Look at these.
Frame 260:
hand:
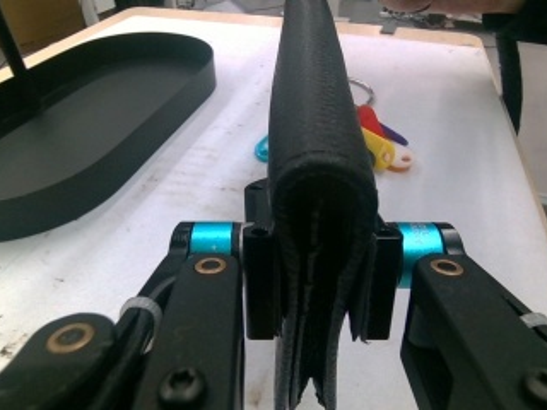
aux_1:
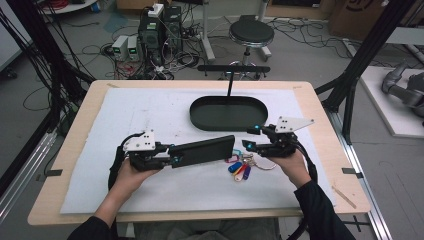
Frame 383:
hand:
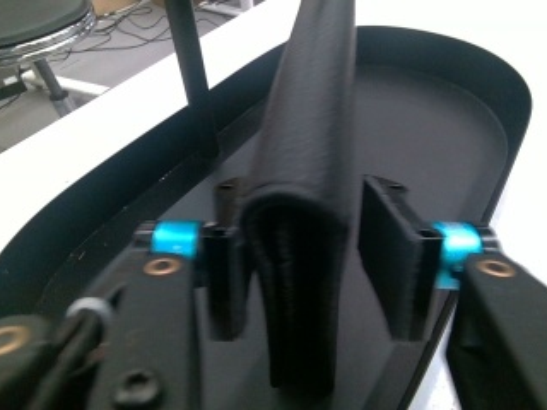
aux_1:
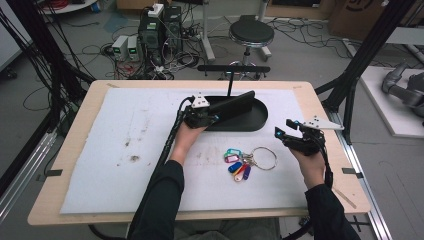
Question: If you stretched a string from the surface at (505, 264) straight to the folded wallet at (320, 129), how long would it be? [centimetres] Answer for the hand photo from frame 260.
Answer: 18.9cm

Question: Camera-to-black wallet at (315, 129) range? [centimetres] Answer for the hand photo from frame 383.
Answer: 7.8cm

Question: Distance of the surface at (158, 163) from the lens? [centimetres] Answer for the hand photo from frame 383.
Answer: 19.3cm

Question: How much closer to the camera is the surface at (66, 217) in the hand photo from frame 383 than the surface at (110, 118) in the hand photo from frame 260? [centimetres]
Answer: 17.0cm

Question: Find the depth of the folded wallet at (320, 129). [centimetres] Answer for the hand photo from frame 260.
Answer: 7.2cm

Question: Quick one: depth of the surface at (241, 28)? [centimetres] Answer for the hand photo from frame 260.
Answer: 51.5cm

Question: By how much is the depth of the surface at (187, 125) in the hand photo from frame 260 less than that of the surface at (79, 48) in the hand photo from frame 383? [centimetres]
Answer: 159.4cm

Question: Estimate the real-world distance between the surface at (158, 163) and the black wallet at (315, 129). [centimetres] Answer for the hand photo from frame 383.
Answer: 13.4cm

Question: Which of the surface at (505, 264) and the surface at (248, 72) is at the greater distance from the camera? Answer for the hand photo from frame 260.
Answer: the surface at (248, 72)

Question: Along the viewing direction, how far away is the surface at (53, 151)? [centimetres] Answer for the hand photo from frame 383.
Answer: 25.2cm

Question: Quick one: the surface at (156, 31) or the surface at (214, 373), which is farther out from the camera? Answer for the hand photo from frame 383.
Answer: the surface at (156, 31)

